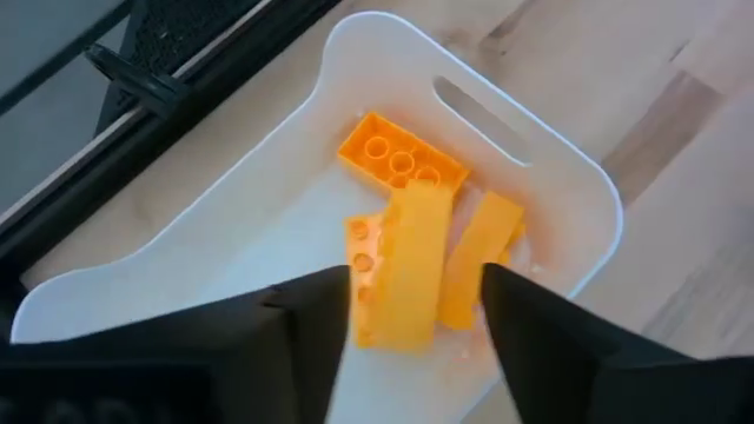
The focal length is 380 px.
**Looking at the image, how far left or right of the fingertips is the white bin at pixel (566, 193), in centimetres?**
I'd say 6.9 cm to the right.

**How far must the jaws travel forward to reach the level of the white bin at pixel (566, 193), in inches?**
I'd say 2.3 in.

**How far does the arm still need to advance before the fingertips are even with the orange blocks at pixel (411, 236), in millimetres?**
69 mm in the pointing direction.

